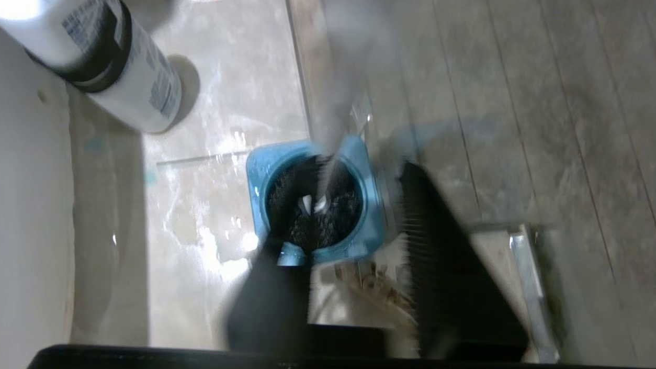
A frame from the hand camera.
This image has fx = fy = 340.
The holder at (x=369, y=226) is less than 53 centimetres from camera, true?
yes

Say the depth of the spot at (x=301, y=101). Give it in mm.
460 millimetres

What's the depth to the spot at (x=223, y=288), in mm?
408 millimetres

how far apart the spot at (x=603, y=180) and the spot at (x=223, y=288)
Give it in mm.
526 millimetres

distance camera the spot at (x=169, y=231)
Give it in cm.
42 centimetres

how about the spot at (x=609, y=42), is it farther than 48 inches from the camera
no

